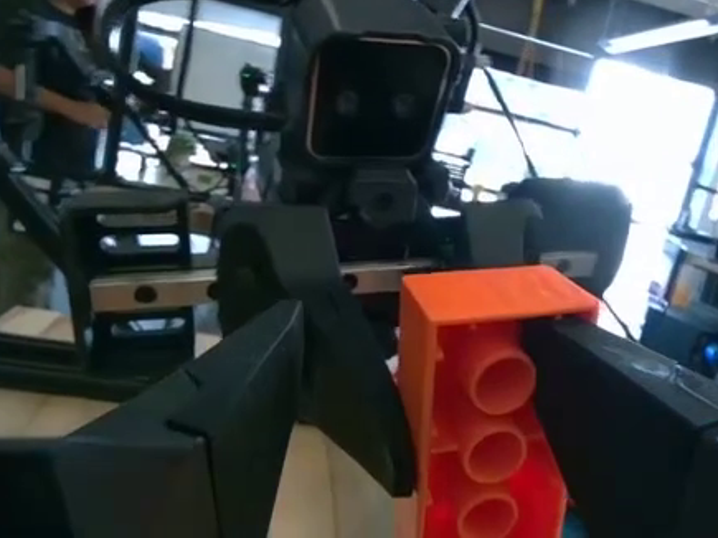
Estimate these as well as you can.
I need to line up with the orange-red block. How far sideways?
Right 1 centimetre.
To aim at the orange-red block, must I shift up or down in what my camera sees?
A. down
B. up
A. down
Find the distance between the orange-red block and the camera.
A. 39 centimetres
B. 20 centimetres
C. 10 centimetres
C. 10 centimetres
